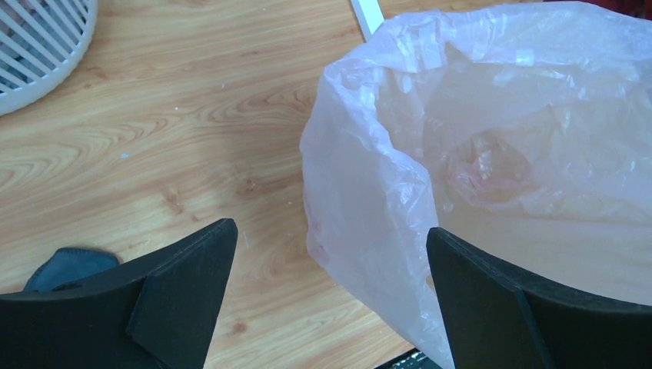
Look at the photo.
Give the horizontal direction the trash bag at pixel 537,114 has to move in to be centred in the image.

Left.

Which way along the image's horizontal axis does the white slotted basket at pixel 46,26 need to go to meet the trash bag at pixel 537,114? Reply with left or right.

Right.

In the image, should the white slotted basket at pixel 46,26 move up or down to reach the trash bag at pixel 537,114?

Down.

